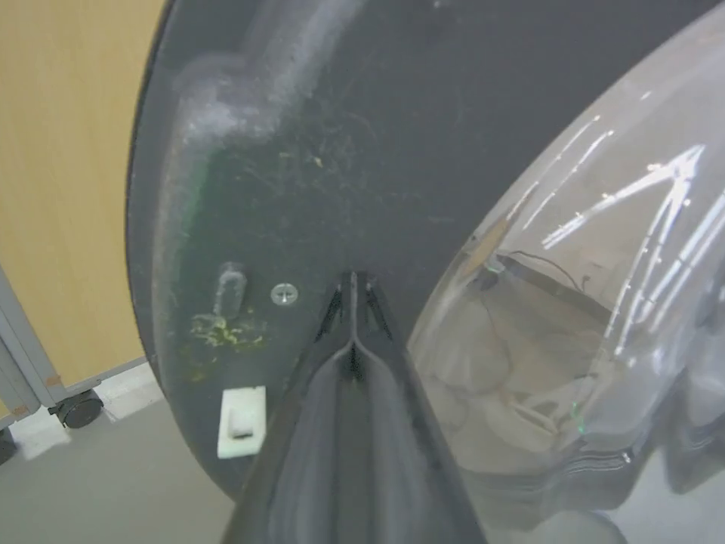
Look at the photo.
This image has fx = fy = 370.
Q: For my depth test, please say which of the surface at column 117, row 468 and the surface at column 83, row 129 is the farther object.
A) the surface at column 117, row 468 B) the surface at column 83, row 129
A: A) the surface at column 117, row 468
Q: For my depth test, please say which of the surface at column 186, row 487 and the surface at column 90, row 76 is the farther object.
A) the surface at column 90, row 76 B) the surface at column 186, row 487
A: B) the surface at column 186, row 487
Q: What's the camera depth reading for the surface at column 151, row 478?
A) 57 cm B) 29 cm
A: A) 57 cm
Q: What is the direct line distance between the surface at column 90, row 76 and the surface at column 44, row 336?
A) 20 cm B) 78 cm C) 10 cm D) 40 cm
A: D) 40 cm
